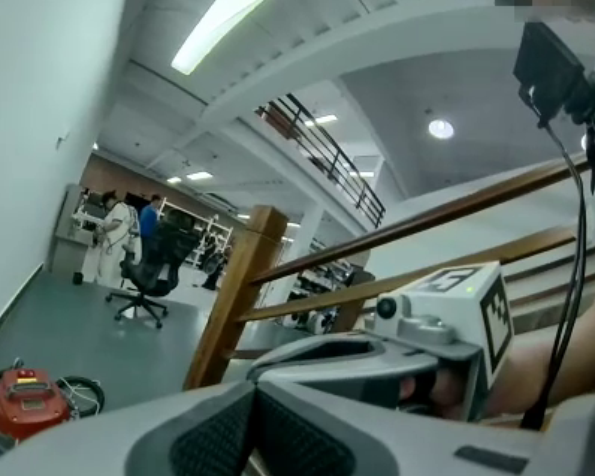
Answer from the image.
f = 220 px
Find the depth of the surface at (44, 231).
1.32 meters

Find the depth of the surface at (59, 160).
1.19 meters

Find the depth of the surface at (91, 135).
2.00 meters

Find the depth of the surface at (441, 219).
0.72 meters

